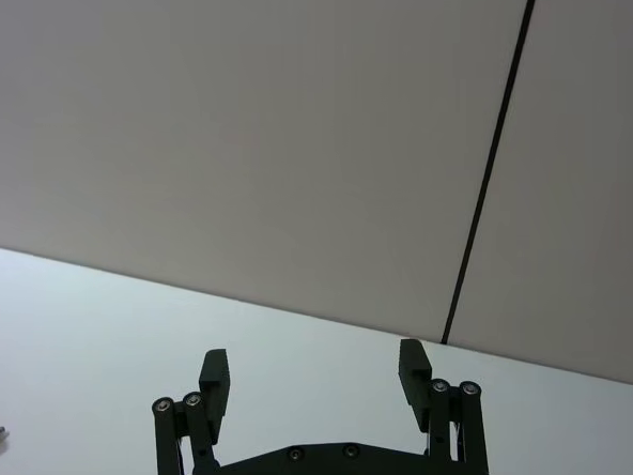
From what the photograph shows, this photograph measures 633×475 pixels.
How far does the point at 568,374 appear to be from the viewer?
33.7 cm

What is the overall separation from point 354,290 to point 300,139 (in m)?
0.136

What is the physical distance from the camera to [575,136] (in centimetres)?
24.8

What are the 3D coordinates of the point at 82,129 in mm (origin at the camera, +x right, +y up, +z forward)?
(-200, 92, 352)

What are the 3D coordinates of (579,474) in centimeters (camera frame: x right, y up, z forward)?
(17.1, -15.5, 28.0)

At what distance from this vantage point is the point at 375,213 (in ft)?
1.027

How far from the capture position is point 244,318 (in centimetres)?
38.6

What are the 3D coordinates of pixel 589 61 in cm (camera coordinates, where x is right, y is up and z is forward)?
(14.6, 9.4, 22.7)

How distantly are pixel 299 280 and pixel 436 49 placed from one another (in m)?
0.211

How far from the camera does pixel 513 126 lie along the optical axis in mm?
255

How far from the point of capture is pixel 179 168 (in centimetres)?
34.4

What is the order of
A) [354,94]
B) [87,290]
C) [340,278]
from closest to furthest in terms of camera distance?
[354,94] → [340,278] → [87,290]

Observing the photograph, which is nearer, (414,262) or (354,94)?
(354,94)

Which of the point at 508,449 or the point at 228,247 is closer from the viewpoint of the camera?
the point at 508,449

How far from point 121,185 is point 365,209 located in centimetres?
22.2

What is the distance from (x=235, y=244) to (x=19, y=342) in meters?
0.211

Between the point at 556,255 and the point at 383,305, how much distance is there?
5.29 inches

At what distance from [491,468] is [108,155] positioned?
1.247 feet

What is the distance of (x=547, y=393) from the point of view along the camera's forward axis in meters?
0.325

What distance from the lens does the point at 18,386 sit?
12.89 inches

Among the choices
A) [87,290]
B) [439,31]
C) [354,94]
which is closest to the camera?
[439,31]

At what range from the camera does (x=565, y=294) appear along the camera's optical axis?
304 millimetres
